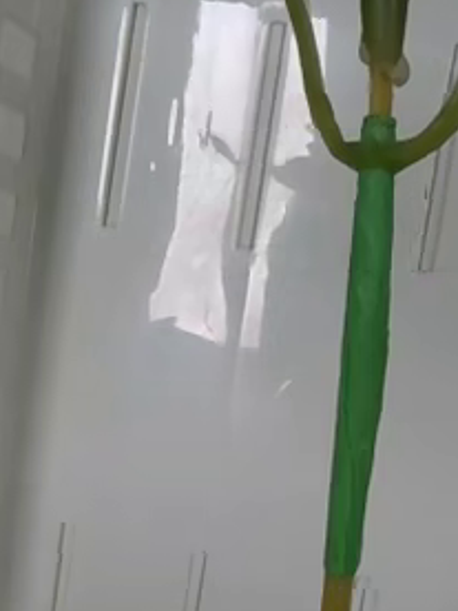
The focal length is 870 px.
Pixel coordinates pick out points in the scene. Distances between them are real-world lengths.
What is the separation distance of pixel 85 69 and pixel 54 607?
0.610 ft

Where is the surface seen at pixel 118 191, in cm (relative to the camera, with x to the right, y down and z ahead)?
(-3.7, -3.8, 30.6)

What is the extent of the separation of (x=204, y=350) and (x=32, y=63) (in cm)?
10.6

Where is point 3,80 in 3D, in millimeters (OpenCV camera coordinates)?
(-68, -67, 281)

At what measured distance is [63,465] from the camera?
30.5cm

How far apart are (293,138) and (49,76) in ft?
0.271

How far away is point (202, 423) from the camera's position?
0.972 ft

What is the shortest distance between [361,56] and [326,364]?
0.320ft

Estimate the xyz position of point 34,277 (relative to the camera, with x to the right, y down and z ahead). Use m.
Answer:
(-0.066, -0.008, 0.307)

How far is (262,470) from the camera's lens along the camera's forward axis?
0.955ft

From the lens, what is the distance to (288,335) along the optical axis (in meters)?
0.291

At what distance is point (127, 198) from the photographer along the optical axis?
305 mm

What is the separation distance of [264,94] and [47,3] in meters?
0.074

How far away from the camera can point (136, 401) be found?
30.1 centimetres

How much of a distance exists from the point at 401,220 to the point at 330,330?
43mm

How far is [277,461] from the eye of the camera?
290 mm

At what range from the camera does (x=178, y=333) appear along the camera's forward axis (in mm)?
299

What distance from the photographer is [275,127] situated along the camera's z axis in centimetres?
29.5
